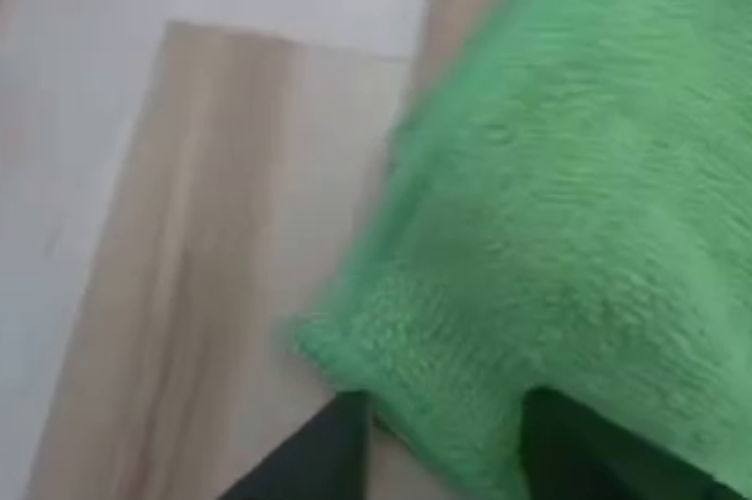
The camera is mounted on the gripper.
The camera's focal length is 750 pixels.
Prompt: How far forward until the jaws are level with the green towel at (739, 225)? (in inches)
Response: 0.3 inches.

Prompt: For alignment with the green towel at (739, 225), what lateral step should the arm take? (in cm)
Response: Right: 4.2 centimetres.

